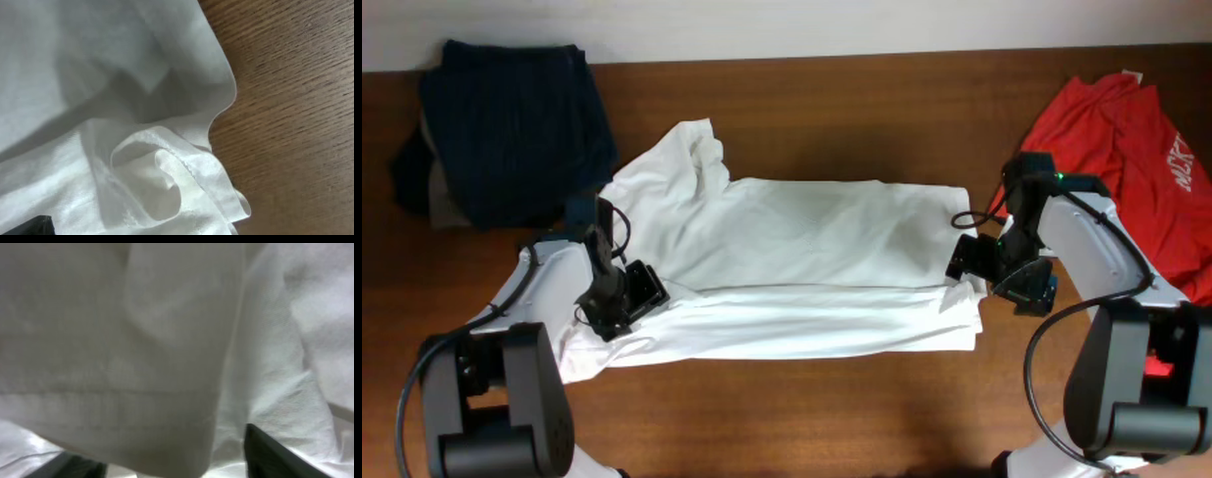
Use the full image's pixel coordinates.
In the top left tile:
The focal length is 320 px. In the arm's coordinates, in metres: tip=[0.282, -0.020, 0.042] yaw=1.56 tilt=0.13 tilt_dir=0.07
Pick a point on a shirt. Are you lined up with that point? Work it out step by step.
Shirt: pixel (41, 89)
Spot straight below the gripper: (204, 140)
Error right in the picture ≈ -0.065 m
Error up in the picture ≈ 0.021 m
Picture right, in the arm's axes = (cos(yaw), sin(yaw)) = (cos(1.56), sin(1.56)) = (0.011, 1.000)
Picture up, in the arm's axes = (-sin(yaw), cos(yaw)) = (-1.000, 0.011)
Move = error right · picture right + error up · picture up = -0.065 · (0.011, 1.000) + 0.021 · (-1.000, 0.011) = (-0.022, -0.065) m
Target = tip + move = (0.282, -0.020) + (-0.022, -0.065) = (0.260, -0.085) m
Distance to move = √((-0.022)² + (-0.065)²) = 0.069 m
Lined up (within 0.02 m)? 0.069 ≥ 0.02, so no
